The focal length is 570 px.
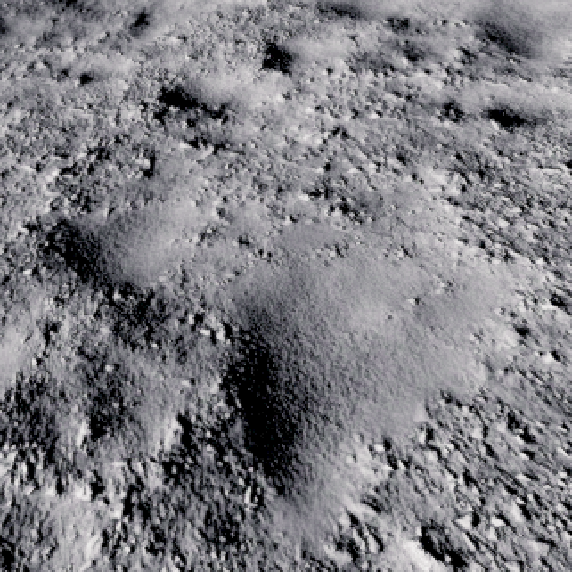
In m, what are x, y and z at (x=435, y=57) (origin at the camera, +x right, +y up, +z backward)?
(1.24, 1.92, -5.05)

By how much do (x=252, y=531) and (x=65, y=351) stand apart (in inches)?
56.8

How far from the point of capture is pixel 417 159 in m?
3.97

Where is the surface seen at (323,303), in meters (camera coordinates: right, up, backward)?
(0.18, -0.10, -2.99)

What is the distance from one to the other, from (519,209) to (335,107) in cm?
186

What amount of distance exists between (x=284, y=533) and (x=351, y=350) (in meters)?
0.95

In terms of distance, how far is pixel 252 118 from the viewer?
4.76 meters

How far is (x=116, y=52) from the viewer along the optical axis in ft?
20.7

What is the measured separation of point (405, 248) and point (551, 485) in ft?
4.95

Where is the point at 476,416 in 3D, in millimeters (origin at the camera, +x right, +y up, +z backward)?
(773, -541, -2389)

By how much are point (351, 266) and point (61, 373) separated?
1.65m

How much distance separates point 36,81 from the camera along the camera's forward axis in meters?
6.08

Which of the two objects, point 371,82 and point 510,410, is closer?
point 510,410

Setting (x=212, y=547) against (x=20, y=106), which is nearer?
(x=212, y=547)

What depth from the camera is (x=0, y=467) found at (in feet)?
7.82

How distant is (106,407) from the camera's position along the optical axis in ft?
8.51

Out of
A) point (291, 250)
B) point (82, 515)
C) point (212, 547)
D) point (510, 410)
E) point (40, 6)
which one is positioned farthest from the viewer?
point (40, 6)

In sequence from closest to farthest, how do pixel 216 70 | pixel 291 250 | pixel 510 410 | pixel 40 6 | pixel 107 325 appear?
pixel 510 410, pixel 107 325, pixel 291 250, pixel 216 70, pixel 40 6

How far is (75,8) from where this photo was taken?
7.59 metres

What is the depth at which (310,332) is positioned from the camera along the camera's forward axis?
284cm

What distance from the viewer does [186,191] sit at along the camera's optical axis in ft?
13.2

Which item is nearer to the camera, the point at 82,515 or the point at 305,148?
the point at 82,515

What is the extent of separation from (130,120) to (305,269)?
275 cm
